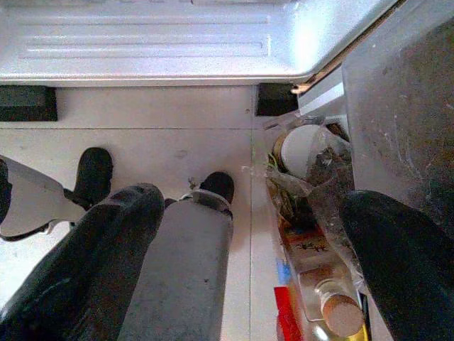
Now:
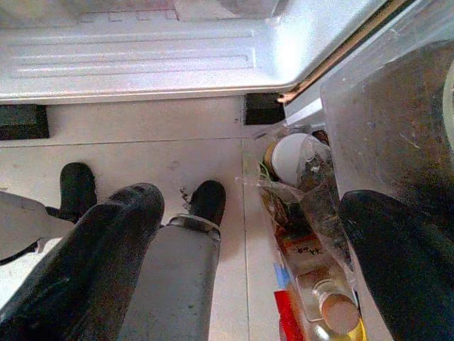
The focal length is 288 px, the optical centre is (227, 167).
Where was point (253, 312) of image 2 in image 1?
[255, 306]
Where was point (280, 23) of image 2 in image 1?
[298, 9]
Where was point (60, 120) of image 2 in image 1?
[68, 103]
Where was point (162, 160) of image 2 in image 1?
[169, 148]
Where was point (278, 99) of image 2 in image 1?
[292, 90]
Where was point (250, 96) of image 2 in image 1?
[263, 87]
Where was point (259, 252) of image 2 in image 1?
[265, 246]
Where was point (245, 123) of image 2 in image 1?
[257, 113]
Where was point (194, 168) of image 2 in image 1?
[201, 157]
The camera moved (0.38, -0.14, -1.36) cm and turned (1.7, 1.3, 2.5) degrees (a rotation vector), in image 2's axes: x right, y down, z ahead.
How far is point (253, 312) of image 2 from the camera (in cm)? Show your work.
Same point in image 1: (255, 306)
Lens distortion: small
Without the rotation = (255, 306) rotated by (-1.7, -1.3, -2.5) degrees = (255, 315)
Shift in y = 315 - 312 = 3 px, too small to triangulate
Depth by eye ≈ 65.0 cm
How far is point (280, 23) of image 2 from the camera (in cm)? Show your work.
Same point in image 1: (298, 9)
Lens distortion: small
Without the rotation = (298, 9) rotated by (-1.7, -1.3, -2.5) degrees = (283, 18)
Shift in y = 18 - 23 = -5 px, too small to triangulate
Depth by eye ≈ 47.7 cm
